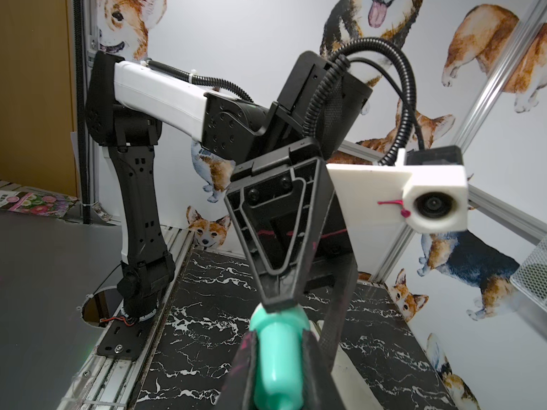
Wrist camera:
distance from camera to the spot at (65, 139): 27 inches
the spot at (123, 366) depth estimate: 3 inches
sensor-to-spot at (153, 212) distance: 17 inches
distance camera to the spot at (102, 75): 13 inches
depth reading for the spot at (20, 139): 27 inches
the spot at (518, 388) camera depth: 18 inches
the spot at (296, 26) depth from viewpoint: 22 inches
